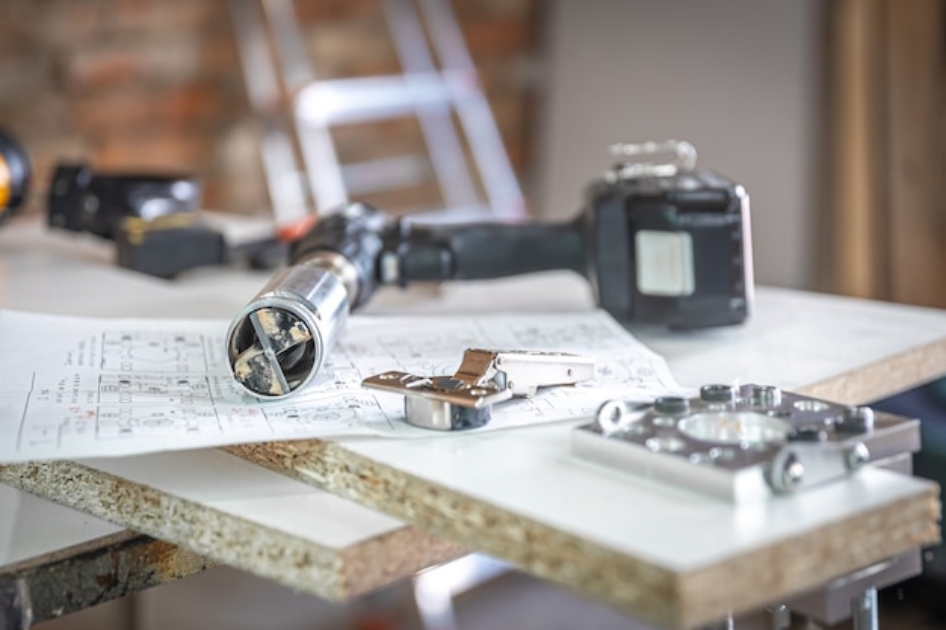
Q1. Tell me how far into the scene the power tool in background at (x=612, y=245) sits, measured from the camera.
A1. approximately 1032 millimetres

